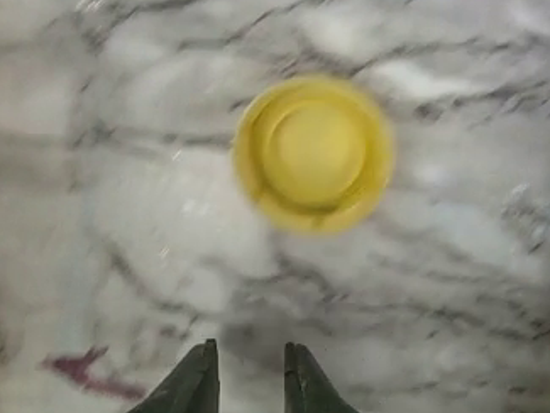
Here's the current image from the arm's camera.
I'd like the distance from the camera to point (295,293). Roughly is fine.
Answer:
150mm.
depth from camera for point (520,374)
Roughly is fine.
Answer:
I'd say 147mm.
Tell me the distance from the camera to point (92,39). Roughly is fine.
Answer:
Looks like 140mm.
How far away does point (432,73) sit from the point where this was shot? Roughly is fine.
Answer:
About 131mm.
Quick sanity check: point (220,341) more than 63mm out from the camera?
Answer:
yes
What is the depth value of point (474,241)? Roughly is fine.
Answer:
Somewhere near 139mm.
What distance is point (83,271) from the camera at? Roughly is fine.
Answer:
The camera is 158mm from point (83,271).
